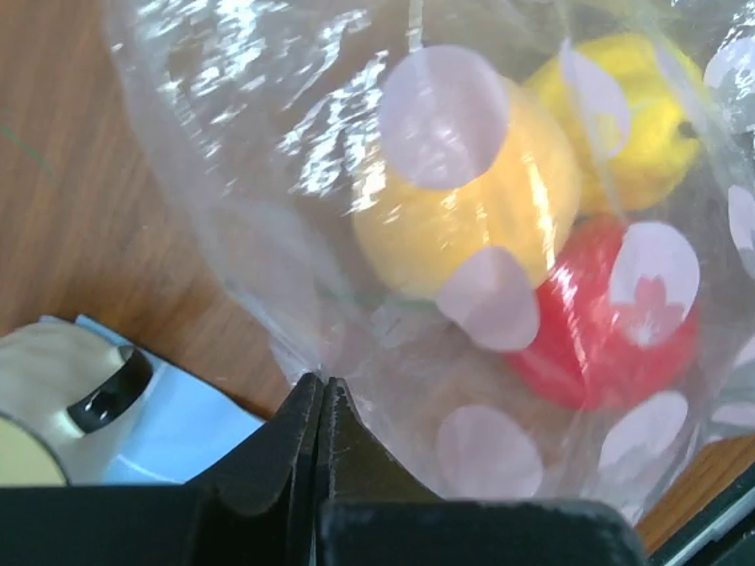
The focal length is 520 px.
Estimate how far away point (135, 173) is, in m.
0.252
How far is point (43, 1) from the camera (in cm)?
22.5
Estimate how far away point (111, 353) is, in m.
0.267
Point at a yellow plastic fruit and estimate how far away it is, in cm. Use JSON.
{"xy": [417, 233], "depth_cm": 21.6}
